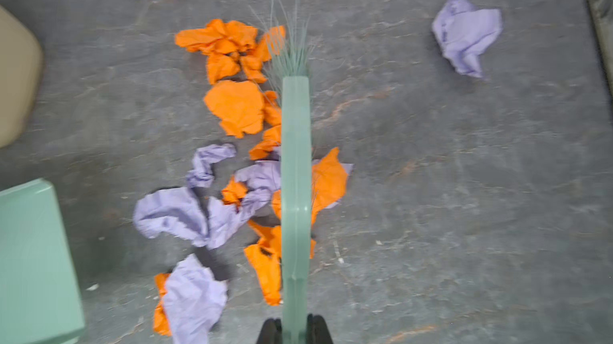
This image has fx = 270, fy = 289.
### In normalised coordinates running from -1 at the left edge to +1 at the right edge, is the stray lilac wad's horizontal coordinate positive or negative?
positive

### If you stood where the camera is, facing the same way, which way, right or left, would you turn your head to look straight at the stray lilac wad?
right

